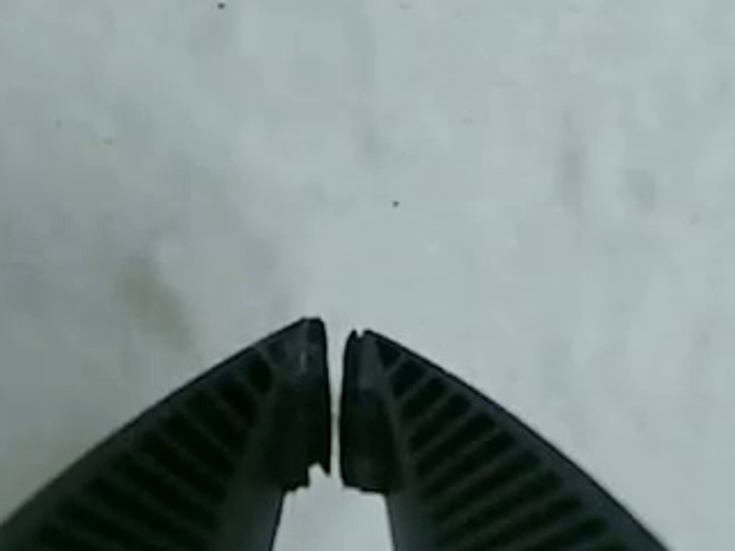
the point at (554, 343) depth estimate = 17.1 cm
the point at (76, 47) distance from lens = 15.7 cm
the point at (76, 47)–the point at (409, 3) distance = 5.4 cm
range the point at (281, 177) to the point at (554, 343) = 5.2 cm
the point at (713, 90) observed depth = 17.9 cm
the point at (249, 33) distance from the point at (713, 90) = 8.0 cm
sensor-to-point at (421, 200) distance = 16.7 cm
